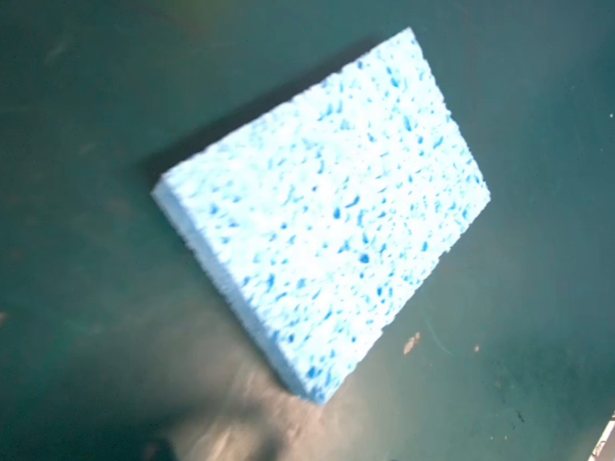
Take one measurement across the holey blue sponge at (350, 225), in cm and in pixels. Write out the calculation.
True span ≈ 7.4 cm
Opposite edges: (278, 106), (400, 308)
Span in the image = √((400 - 278)² + (308 - 106)²) = 236 px
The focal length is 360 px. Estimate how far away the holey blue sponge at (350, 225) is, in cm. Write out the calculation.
Depth = focal length × true span / span in the image = 360 × 7.4 / 236 = 11.3 cm
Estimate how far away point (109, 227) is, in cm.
9.9
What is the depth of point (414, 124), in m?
0.138
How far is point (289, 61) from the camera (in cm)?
13.3
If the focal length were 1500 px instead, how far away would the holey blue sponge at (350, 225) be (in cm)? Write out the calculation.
Depth = focal length × true span / span in the image = 1500 × 7.4 / 236 = 47.0 cm
